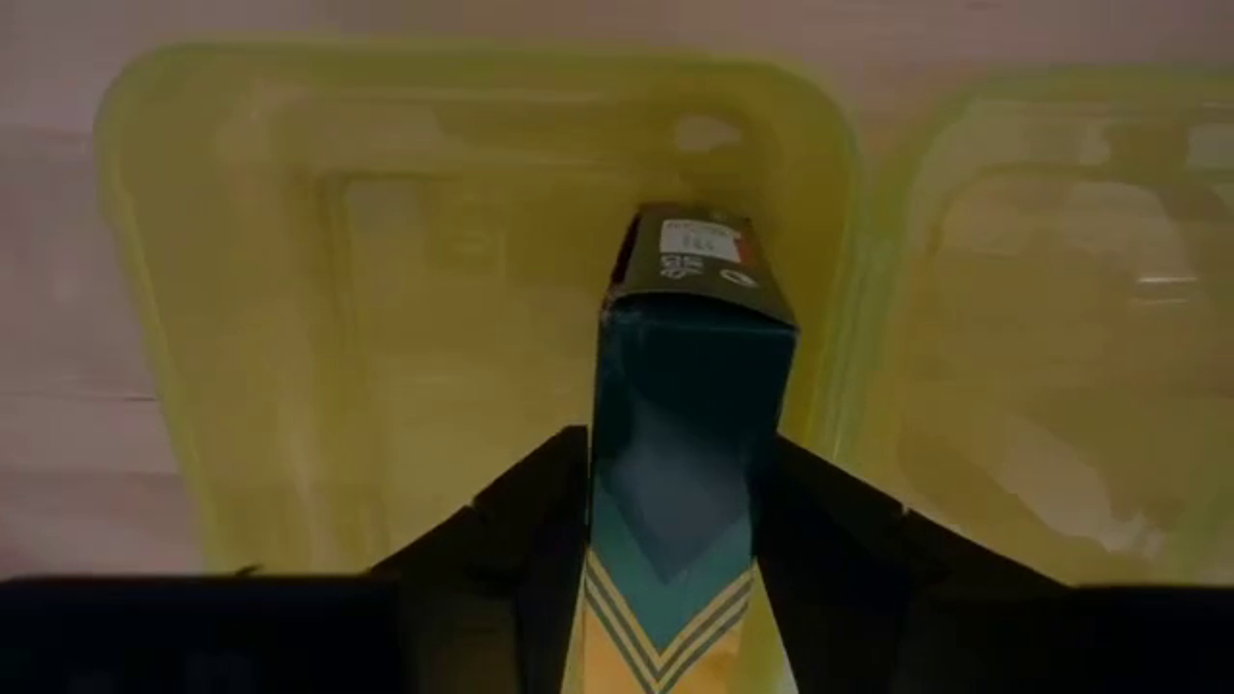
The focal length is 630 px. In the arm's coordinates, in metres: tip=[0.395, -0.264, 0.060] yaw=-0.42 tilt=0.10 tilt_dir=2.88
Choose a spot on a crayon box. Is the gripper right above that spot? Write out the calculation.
Crayon box: pixel (685, 388)
Where the gripper would land: (679, 462)
Offset right in the picture: about 0.001 m
Offset up in the picture: about 0.023 m
Picture right, in the arm's axes = (cos(yaw), sin(yaw)) = (cos(-0.42), sin(-0.42)) = (0.913, -0.408)
Picture up, in the arm's axes = (-sin(yaw), cos(yaw)) = (0.408, 0.913)
Move = offset right * picture right + offset up * picture up = 0.001 * (0.913, -0.408) + 0.023 * (0.408, 0.913) = (0.010, 0.021) m
Target = tip + move = (0.395, -0.264) + (0.010, 0.021) = (0.405, -0.243) m
Distance to move = sqrt(0.010^2 + 0.021^2) = 0.023 m
Lined up (within 0.02 m)? 0.023 >= 0.02, so no
